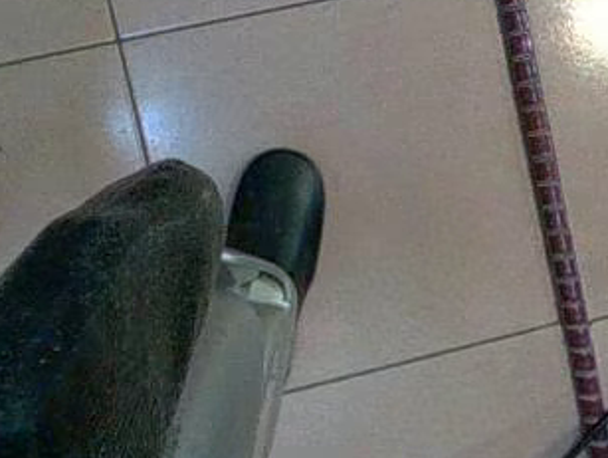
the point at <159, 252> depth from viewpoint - 8.3 cm.
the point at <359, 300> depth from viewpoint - 66.7 cm.
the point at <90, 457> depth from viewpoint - 7.0 cm.
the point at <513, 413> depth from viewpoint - 68.2 cm.
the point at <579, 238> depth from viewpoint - 65.1 cm.
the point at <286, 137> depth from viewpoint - 64.1 cm.
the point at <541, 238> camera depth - 65.2 cm.
